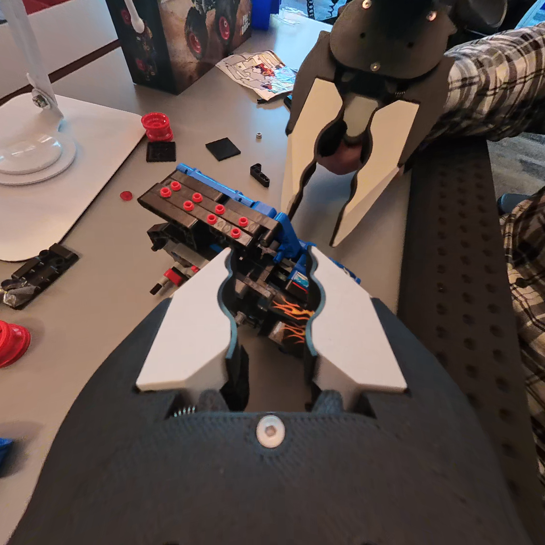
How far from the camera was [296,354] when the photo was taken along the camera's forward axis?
0.143 meters

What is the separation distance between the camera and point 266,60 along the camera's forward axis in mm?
404

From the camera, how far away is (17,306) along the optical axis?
173 mm

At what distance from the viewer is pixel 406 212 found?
0.276 m

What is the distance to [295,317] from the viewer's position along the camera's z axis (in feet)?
0.440

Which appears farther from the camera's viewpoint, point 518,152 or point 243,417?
point 518,152

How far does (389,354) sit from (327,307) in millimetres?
25

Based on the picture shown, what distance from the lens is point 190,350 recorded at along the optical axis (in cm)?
7.1

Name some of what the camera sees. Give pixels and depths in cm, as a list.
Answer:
- white stand [38, 141]: 24.4 cm
- black sub-assembly [44, 271]: 18.5 cm
- red stud [126, 195]: 23.4 cm
- black perforated board [454, 265]: 22.0 cm
- sheet [259, 73]: 38.5 cm
- small black beam [260, 174]: 26.6 cm

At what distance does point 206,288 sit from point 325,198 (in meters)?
0.217

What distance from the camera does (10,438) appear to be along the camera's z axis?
142 millimetres

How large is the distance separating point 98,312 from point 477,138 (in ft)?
1.716

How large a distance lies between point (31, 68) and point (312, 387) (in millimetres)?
405

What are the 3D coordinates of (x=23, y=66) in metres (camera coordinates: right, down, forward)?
(-0.351, -0.291, 0.323)

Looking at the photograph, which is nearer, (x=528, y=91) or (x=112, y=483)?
(x=112, y=483)

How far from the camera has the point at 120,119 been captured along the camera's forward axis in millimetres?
289

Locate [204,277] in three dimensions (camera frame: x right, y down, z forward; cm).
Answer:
(-3.1, 0.2, 10.3)

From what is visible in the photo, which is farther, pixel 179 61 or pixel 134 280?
pixel 179 61
